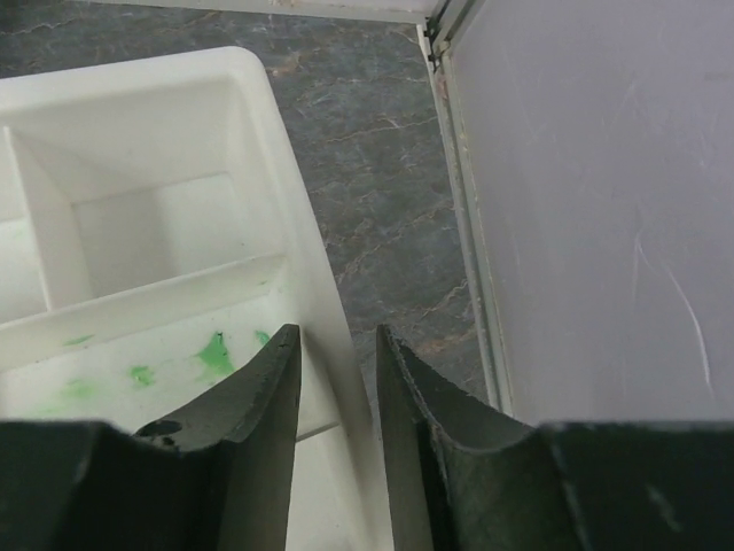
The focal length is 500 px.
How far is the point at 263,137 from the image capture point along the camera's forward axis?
15.4 cm

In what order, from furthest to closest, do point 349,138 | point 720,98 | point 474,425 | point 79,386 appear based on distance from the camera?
1. point 349,138
2. point 720,98
3. point 79,386
4. point 474,425

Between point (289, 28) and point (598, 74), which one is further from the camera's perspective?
point (289, 28)

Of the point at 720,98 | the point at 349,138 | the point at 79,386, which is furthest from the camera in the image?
the point at 349,138

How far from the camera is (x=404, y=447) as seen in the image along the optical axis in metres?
0.09

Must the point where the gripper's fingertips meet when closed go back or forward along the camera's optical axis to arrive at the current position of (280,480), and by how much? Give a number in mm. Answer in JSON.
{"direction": "back", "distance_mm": 44}

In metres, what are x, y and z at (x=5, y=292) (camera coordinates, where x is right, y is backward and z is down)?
(-0.130, -0.170, 0.006)

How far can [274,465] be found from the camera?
0.319ft

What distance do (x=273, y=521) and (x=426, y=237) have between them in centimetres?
36.3

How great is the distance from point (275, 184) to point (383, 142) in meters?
0.32

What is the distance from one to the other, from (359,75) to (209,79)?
0.34m

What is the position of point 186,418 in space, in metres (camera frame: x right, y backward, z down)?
(-0.029, -0.078, 0.023)

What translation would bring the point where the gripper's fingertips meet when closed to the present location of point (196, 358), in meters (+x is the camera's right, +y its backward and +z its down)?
(-0.055, -0.032, 0.014)

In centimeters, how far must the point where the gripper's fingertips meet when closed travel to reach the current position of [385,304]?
26.9

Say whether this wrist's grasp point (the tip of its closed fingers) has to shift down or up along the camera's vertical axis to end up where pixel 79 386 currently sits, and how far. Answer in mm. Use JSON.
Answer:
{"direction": "down", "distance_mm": 22}

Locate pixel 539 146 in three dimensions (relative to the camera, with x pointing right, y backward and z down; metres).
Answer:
(0.142, -0.415, -0.107)

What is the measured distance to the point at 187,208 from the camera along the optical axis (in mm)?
192

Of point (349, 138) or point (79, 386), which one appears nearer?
point (79, 386)

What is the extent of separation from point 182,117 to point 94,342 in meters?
0.09

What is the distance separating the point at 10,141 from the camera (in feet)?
0.46

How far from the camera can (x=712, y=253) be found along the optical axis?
10.97 inches

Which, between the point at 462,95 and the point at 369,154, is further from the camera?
the point at 462,95

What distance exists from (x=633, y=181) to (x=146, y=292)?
1.001 ft

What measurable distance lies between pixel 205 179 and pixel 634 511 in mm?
190

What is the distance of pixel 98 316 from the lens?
15.4 centimetres

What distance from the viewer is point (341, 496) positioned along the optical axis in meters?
0.16

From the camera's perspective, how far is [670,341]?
0.31 metres
